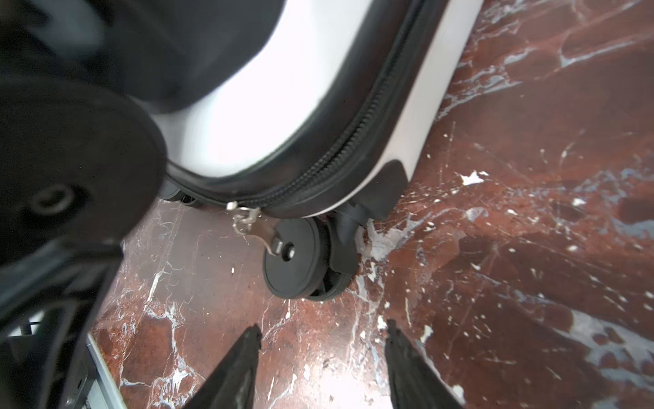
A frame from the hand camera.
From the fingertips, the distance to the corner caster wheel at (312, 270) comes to 2.0 inches.
